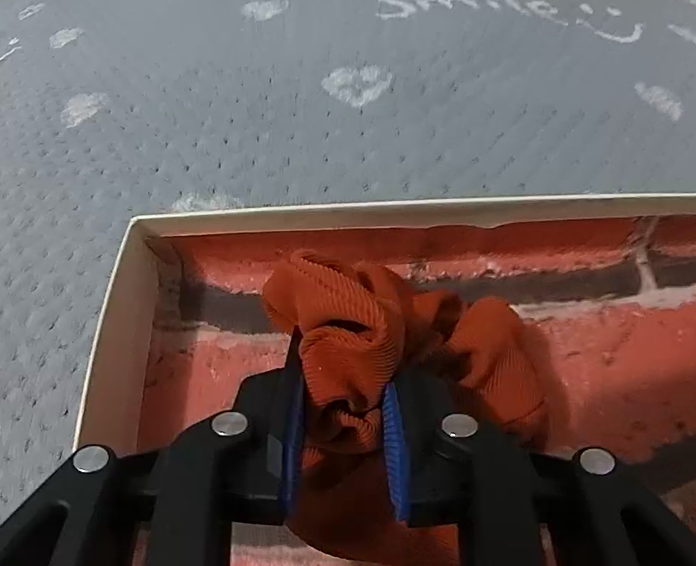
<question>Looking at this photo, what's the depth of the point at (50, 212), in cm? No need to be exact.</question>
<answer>20</answer>
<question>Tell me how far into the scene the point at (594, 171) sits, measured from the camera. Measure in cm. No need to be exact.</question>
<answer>20</answer>
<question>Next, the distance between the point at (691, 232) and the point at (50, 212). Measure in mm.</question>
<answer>320</answer>
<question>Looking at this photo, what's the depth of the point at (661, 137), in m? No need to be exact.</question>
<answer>0.21</answer>
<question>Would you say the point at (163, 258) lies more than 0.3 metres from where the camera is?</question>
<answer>no</answer>
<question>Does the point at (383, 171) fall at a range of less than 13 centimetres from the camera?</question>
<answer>no</answer>
